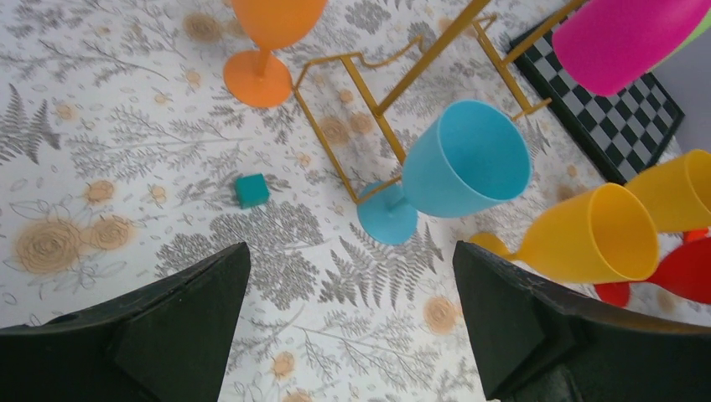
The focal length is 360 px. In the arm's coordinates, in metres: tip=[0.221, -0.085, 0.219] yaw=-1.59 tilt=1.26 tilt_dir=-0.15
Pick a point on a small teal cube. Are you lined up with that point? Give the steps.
Small teal cube: at (250, 184)
Where the gripper would land if it went straight down: (270, 300)
Gap right in the picture ≈ -0.031 m
Gap up in the picture ≈ 0.101 m
Picture right, in the arm's axes = (cos(yaw), sin(yaw)) = (cos(-1.59), sin(-1.59)) = (-0.019, -1.000)
Picture up, in the arm's axes = (-sin(yaw), cos(yaw)) = (1.000, -0.019)
Move = gap right * picture right + gap up * picture up = -0.031 * (-0.019, -1.000) + 0.101 * (1.000, -0.019) = (0.102, 0.029) m
Target = tip + move = (0.221, -0.085) + (0.102, 0.029) = (0.323, -0.056) m
Length of the move = sqrt(0.102^2 + 0.029^2) = 0.106 m
Lined up (within 0.02 m)? 0.106 >= 0.02, so no
